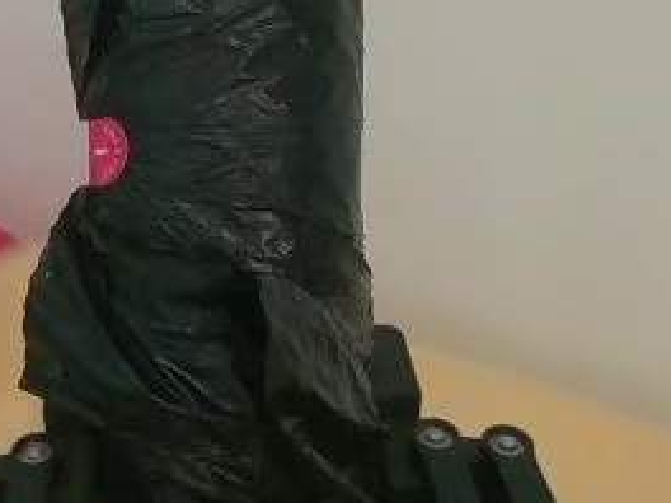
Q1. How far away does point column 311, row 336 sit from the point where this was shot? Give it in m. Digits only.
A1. 0.141

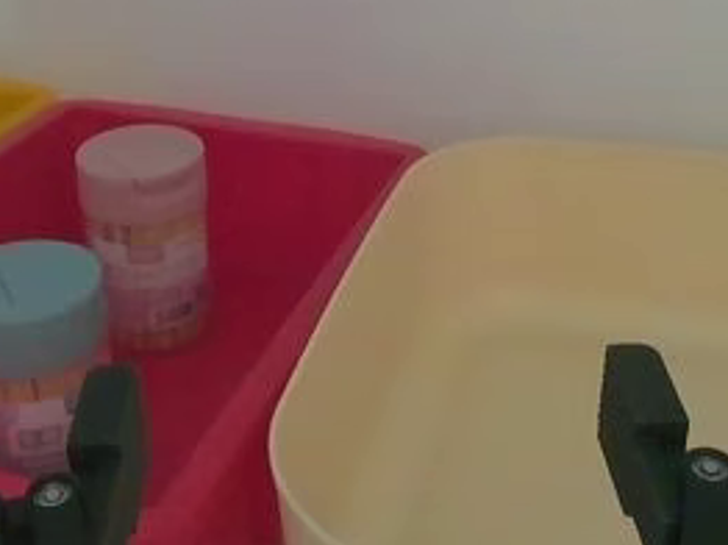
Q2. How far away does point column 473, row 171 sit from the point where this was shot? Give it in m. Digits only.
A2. 0.439

